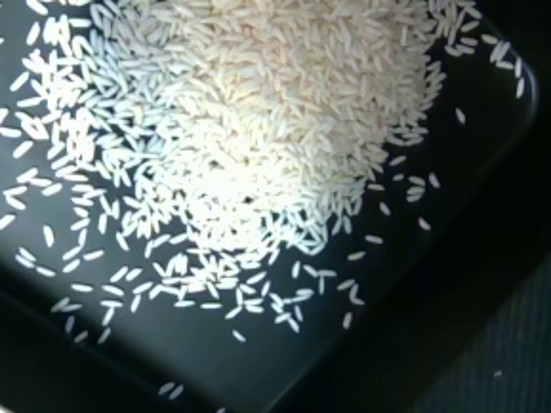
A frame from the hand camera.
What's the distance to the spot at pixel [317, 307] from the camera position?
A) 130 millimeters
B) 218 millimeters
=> B
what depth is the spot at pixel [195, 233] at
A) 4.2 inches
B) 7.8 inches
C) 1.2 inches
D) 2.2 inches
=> B
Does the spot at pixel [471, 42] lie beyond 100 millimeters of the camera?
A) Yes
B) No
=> A
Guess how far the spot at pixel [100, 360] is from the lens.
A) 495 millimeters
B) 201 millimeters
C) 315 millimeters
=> B
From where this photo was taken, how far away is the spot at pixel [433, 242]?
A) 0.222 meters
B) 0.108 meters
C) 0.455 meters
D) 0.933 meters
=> A
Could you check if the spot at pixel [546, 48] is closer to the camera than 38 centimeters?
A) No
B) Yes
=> B
